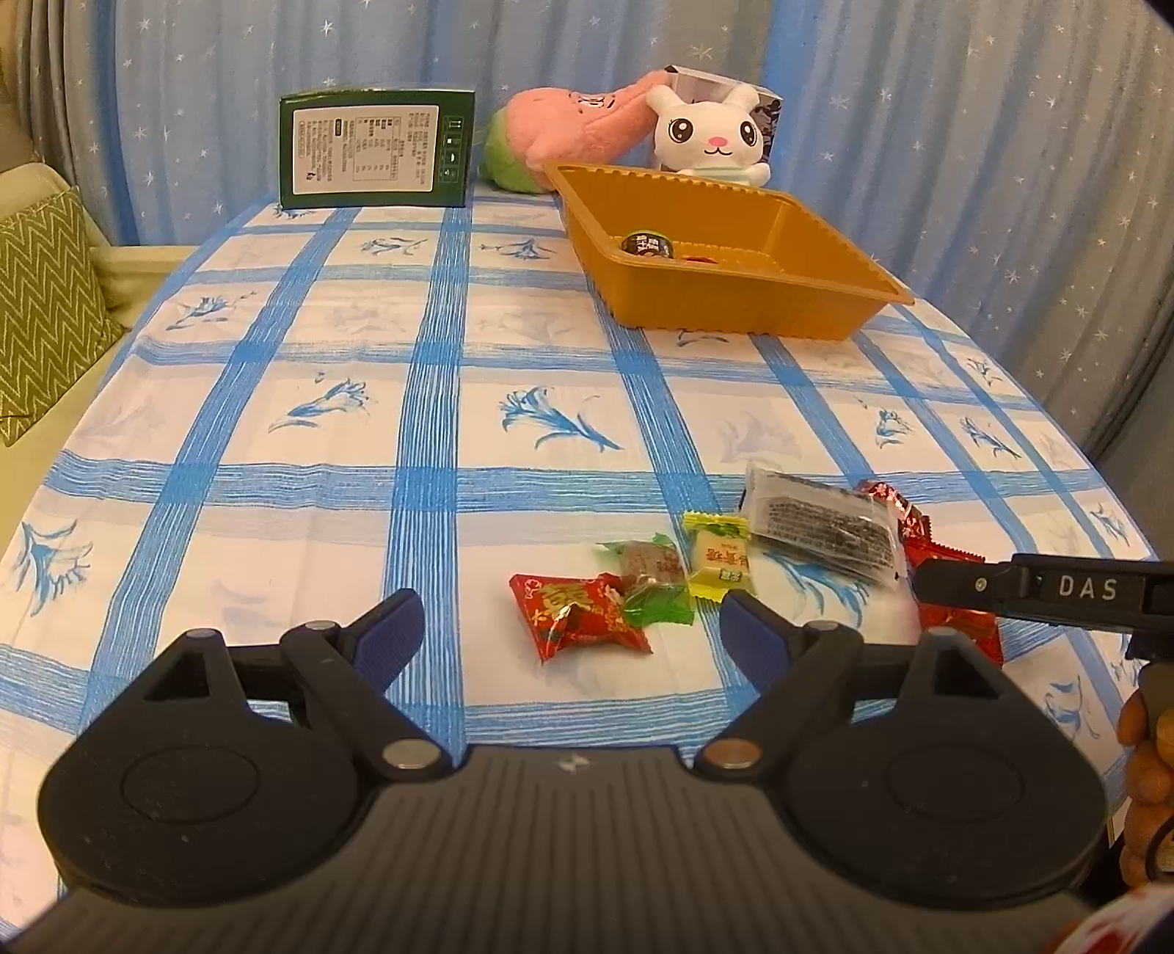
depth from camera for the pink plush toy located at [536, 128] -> 52.8 centimeters
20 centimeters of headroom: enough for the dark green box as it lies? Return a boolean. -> True
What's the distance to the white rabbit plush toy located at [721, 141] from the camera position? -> 49.3 centimeters
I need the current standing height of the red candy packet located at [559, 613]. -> 1.7 centimeters
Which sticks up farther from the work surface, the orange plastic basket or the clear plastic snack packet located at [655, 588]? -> The orange plastic basket
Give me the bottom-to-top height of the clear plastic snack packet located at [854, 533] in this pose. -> 2.2 centimeters
